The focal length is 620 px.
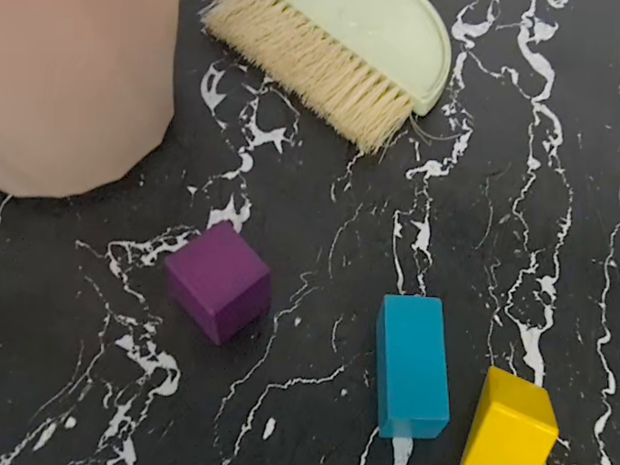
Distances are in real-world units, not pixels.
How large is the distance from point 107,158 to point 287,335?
101 millimetres

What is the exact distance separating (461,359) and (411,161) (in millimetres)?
104

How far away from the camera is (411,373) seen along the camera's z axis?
0.23 m

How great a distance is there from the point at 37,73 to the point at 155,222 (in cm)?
8.1

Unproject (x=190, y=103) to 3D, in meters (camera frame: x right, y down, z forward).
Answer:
(-0.055, -0.056, 0.332)

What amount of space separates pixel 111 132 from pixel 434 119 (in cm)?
15.8

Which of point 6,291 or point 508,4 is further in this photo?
point 508,4

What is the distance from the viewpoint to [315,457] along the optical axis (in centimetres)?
24.1

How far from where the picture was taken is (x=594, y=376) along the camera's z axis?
262 mm

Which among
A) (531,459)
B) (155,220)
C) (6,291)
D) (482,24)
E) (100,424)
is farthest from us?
(482,24)

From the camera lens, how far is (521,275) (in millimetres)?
288

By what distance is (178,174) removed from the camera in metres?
0.31

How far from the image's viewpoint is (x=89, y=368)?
0.851ft

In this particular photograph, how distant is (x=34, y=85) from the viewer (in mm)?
235

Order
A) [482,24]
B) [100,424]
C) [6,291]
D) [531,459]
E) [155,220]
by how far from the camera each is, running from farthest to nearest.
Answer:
[482,24] → [155,220] → [6,291] → [100,424] → [531,459]

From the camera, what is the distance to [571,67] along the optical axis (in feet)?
1.19

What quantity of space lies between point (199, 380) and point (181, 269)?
0.04 metres

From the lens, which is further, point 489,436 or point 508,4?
point 508,4

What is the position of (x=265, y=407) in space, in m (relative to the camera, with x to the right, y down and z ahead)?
(-0.017, 0.067, 0.252)

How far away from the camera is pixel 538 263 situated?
29.2 centimetres

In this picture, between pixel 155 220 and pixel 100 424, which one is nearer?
pixel 100 424

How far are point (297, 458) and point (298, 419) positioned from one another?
15 mm

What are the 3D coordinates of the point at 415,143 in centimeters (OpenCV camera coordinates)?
(5.6, -4.2, 32.7)
